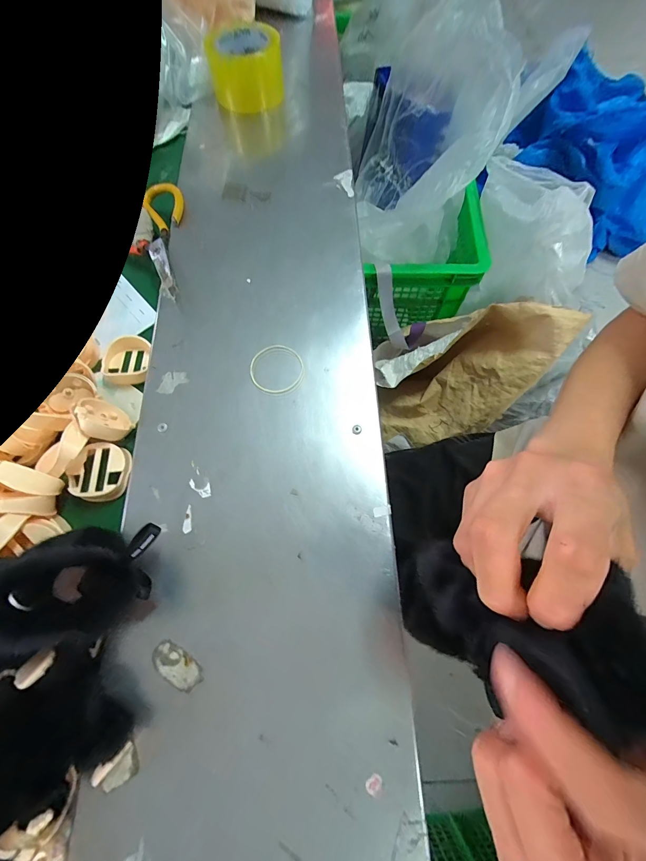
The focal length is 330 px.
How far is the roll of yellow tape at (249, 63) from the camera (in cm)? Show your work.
Edges: (246, 23), (245, 115)
Physical span: about 14.0 cm
Span in pixels = sqrt((246 - 245)^2 + (115 - 23)^2) = 92 px
Distance from the camera = focal length * physical span / span in pixels = 330 * 14.0 / 92 = 50.2 cm
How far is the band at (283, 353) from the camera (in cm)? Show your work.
Edges: (249, 370), (305, 371)
Physical span: about 5.8 cm
Span in pixels = sqrt((305 - 249)^2 + (371 - 370)^2) = 56 px
Distance from the camera = focal length * physical span / span in pixels = 330 * 5.8 / 56 = 34.2 cm
